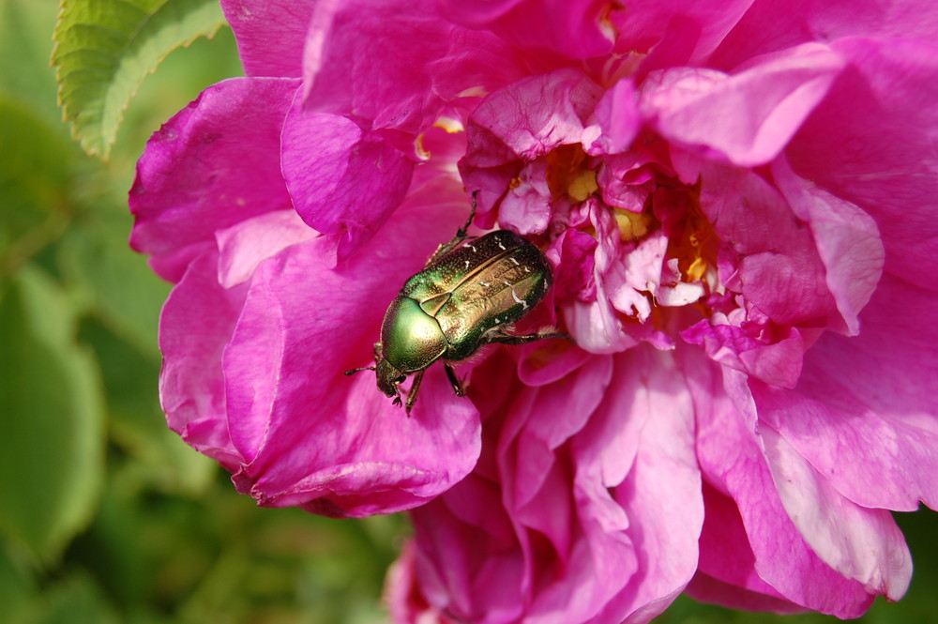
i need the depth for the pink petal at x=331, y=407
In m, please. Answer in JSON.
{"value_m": 0.126}
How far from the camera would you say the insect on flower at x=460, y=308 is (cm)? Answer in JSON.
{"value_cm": 12.7}
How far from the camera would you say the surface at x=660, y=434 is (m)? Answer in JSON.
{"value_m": 0.132}
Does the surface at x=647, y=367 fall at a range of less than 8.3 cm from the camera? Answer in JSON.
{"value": false}
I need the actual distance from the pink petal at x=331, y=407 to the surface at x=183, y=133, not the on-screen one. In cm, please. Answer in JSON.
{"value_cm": 2.8}
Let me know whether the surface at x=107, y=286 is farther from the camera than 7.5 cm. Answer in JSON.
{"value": true}
